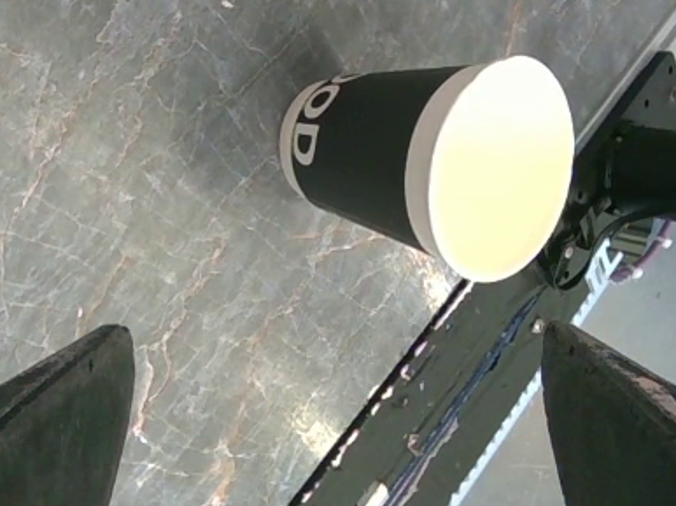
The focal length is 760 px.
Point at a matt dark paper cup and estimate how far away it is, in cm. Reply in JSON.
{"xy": [426, 151], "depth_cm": 26.8}
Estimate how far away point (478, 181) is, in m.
0.28
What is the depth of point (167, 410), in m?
0.34
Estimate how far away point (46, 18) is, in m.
0.28
